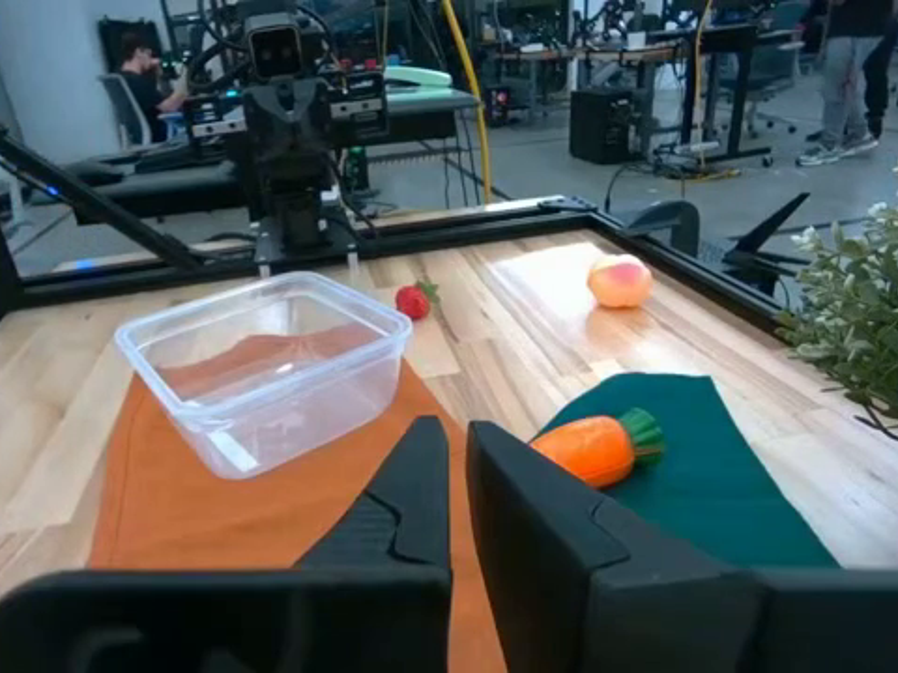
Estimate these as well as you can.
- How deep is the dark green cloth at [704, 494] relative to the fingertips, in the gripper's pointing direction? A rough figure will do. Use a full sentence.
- Projected onto the approach axis, the distance from the fingertips to the dark green cloth at [704, 494] comes to 18 centimetres.
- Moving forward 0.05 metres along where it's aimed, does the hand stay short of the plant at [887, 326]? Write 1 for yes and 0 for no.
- 1
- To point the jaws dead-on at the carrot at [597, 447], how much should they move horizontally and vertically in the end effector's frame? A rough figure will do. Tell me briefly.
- Move 10 centimetres right and 11 centimetres down.
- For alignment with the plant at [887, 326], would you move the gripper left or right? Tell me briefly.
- Measured against the claw, the plant at [887, 326] lies right.
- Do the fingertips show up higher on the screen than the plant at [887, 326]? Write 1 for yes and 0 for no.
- 0.
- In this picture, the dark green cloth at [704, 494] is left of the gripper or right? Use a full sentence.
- In the photo, the dark green cloth at [704, 494] is found to the right of the gripper.
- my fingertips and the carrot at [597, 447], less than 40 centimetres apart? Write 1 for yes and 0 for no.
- 1
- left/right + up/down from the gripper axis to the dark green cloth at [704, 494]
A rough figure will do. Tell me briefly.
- Move the gripper 16 centimetres right and 14 centimetres down.
